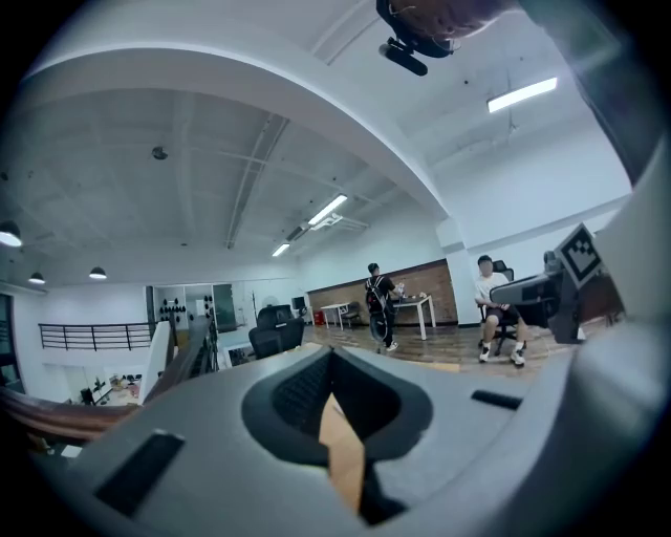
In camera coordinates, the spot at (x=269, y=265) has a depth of 559.9 centimeters.
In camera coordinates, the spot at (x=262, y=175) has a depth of 236.1 centimeters.
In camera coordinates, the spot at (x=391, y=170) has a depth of 123.6 centimeters.
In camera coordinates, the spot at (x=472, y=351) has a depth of 160.5 centimeters.
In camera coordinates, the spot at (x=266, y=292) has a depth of 541.5 centimeters.
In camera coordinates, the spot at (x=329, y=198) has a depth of 349.8 centimeters.
